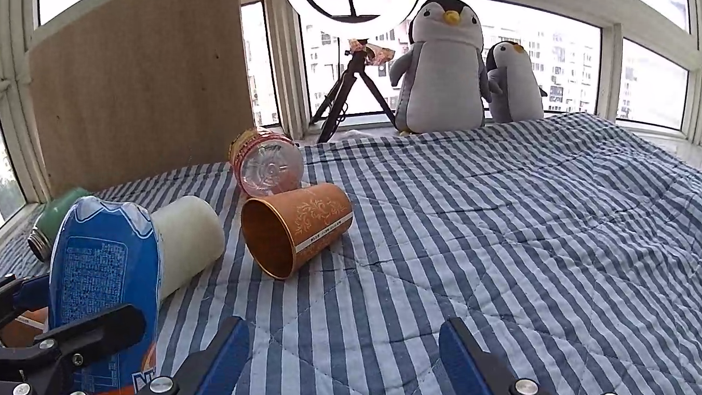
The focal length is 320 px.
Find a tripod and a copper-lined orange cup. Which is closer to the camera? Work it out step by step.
Tripod: at (336, 97), depth ≈ 51.6 cm
Copper-lined orange cup: at (290, 226), depth ≈ 23.8 cm
Depths: 23.8 < 51.6
Answer: copper-lined orange cup
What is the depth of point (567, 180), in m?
0.362
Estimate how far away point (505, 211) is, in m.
0.323
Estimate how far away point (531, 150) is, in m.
0.461
